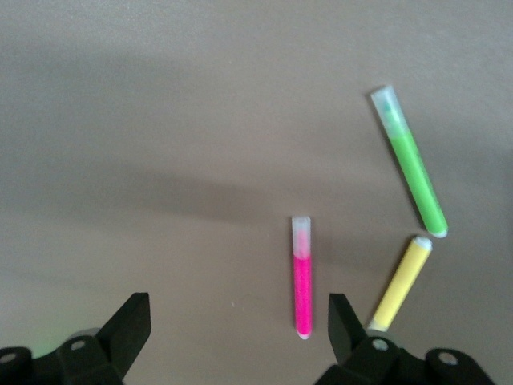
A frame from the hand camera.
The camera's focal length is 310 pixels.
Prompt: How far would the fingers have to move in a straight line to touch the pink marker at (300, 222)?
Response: 12.0cm.

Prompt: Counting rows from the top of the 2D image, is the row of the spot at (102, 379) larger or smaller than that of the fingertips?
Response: Larger.

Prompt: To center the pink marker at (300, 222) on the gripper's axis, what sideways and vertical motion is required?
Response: Right by 4.6cm, then up by 3.0cm.

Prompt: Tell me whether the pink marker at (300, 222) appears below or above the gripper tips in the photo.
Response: Above.

